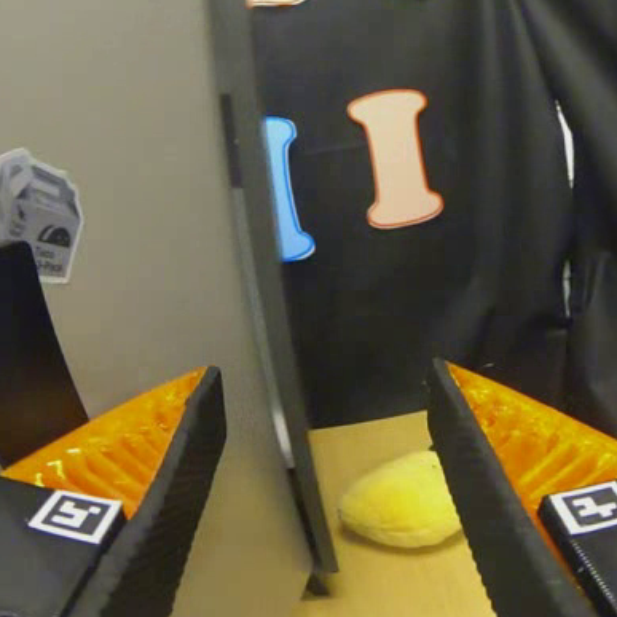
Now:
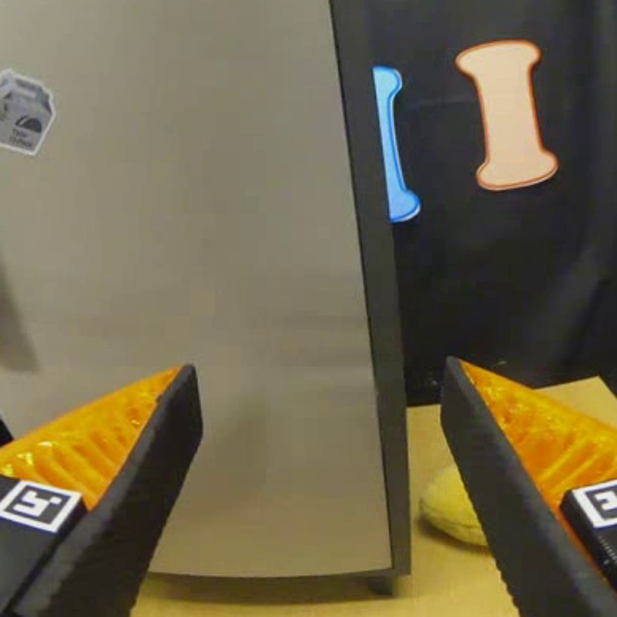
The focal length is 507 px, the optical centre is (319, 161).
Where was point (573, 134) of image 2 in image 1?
[457, 176]
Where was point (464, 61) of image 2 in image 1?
[355, 109]
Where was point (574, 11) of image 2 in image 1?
[461, 60]
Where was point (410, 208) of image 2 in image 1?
[304, 248]
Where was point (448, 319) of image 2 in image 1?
[343, 349]
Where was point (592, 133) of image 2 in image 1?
[476, 174]
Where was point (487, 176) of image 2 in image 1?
[376, 216]
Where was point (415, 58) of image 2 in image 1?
[307, 107]
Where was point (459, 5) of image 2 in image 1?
[353, 56]
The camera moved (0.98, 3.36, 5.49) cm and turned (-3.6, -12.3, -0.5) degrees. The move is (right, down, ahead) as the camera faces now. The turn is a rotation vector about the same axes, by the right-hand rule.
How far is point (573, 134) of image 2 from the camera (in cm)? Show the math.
Match in image 1: (457, 176)
Lens distortion: too large to triangulate
Depth by eye ≈ 91.3 cm
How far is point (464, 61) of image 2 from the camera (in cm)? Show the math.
Match in image 1: (355, 109)
Lens distortion: too large to triangulate
Depth by eye ≈ 90.7 cm
